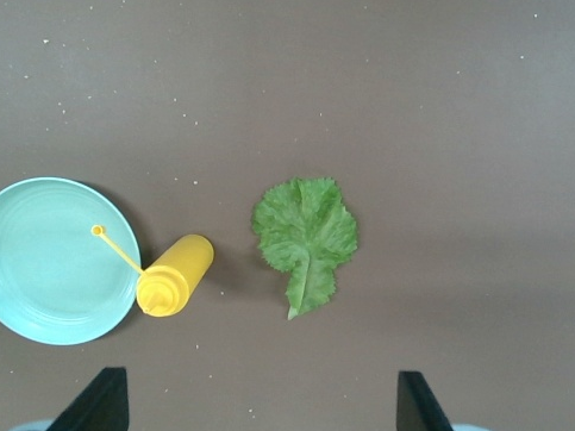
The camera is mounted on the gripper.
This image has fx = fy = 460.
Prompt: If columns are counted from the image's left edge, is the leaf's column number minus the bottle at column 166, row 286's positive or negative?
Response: positive

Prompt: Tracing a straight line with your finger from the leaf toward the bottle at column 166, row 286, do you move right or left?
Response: left

